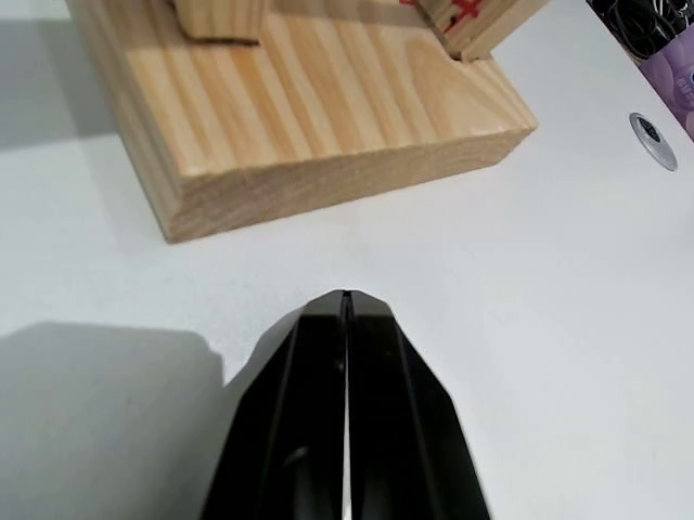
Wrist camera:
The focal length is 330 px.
### How much farther from the camera is the spot at pixel <72, 56> than the spot at pixel <76, 501>?
~3.3 cm

### How much farther from the camera is the spot at pixel <564, 387> than the spot at pixel <34, 356>?
~6.9 cm

### How much farther from the camera is the spot at pixel <395, 27> than the spot at pixel <152, 225>?
~3.6 cm

### The spot at pixel <123, 143> — depth?
~10.1 cm

### What's the spatial distance between the spot at pixel <564, 387> and the spot at pixel <72, 56>?
~22.2 cm

